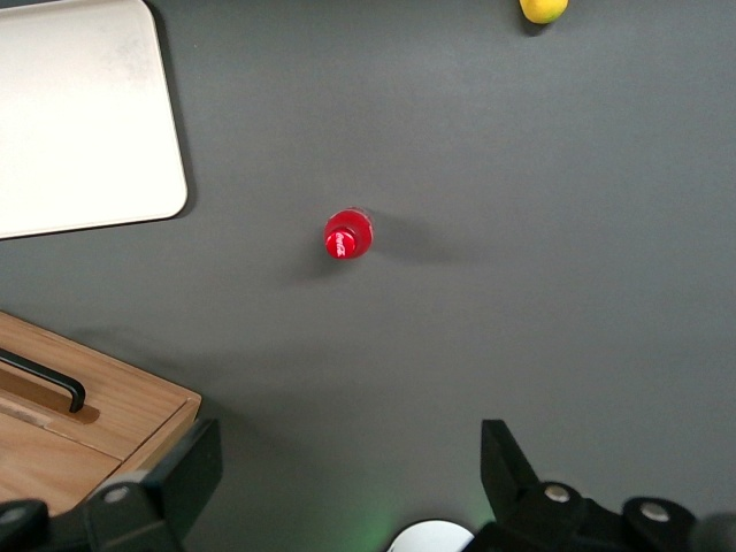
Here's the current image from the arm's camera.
Say the depth of the spot at pixel column 638, row 405. A rough figure will do.
=> approximately 63 centimeters
how far is it the spot at pixel column 106, row 79 to the spot at pixel column 638, row 405
A rough figure will do.
=> approximately 84 centimeters
Depth estimate for the spot at pixel column 177, row 382, please. A rough figure will do.
=> approximately 63 centimeters
please estimate depth for the spot at pixel column 36, row 280
A rough figure will do.
=> approximately 61 centimeters
How far does the spot at pixel column 603, row 405 sit from the spot at pixel column 188, row 421? A rough figure will do.
=> approximately 58 centimeters
quick q: the spot at pixel column 188, row 421 under 100 centimeters from the cam?
=> yes
